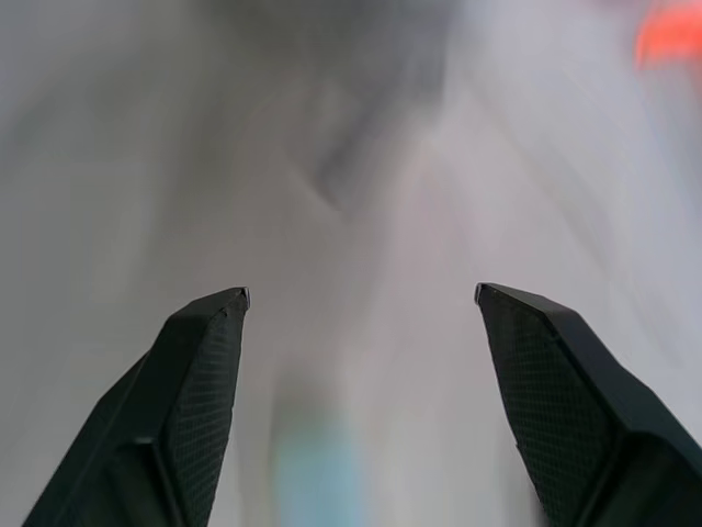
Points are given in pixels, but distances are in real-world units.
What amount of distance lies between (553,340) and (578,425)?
0.043 ft

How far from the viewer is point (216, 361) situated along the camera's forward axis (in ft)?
0.26

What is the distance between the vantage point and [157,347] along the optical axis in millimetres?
68

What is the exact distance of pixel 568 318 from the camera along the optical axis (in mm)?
73

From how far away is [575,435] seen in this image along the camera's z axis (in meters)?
0.06

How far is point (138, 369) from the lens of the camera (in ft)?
0.21

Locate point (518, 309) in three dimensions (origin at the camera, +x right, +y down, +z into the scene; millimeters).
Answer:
(33, 9, 82)

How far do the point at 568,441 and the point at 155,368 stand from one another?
0.06 meters

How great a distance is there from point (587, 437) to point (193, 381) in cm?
5.9

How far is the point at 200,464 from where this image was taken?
69 mm

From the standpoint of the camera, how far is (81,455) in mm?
57

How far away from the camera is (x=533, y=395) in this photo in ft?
0.24

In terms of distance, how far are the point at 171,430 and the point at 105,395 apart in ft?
0.04

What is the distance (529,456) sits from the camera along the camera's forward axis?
3.00 inches

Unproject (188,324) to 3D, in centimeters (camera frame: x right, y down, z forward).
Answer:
(-2.7, 1.0, 7.4)

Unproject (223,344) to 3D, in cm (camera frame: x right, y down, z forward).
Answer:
(-2.4, 1.6, 8.4)
